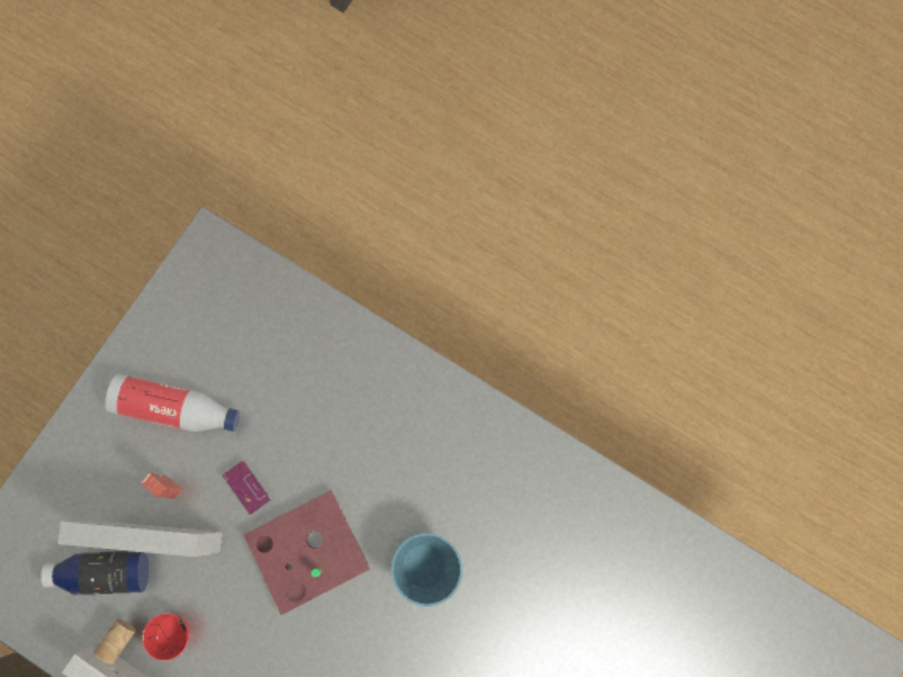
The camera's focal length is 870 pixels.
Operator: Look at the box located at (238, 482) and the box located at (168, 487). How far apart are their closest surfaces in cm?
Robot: 5.8
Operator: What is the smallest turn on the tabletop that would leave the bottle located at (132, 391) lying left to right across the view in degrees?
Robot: 12
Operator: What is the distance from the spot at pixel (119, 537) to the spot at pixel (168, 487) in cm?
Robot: 10.3
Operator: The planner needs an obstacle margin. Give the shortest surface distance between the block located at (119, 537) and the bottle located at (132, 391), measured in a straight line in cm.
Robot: 12.8
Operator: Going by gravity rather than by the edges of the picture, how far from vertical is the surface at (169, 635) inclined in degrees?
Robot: 90
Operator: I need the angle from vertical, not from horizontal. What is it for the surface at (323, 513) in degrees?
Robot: 90
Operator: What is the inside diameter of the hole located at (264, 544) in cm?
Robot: 2.2
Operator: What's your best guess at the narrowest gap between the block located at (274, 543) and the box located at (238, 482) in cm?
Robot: 2.1
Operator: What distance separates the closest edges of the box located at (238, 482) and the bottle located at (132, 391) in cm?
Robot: 4.0
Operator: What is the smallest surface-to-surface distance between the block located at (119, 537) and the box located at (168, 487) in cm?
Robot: 3.8
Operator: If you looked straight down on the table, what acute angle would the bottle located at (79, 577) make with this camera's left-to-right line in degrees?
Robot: 3
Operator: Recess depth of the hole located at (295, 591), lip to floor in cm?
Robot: 0.7
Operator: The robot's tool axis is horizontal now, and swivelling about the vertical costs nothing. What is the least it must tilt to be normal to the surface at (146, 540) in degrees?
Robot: 90
